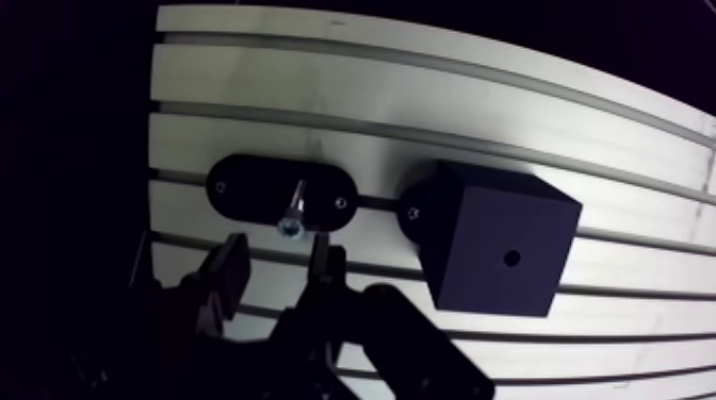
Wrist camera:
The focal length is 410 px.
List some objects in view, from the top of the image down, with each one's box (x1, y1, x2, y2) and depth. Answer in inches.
- black oval plate: [206, 154, 358, 232]; 10.4 in
- silver metal bolt: [277, 180, 306, 239]; 8.9 in

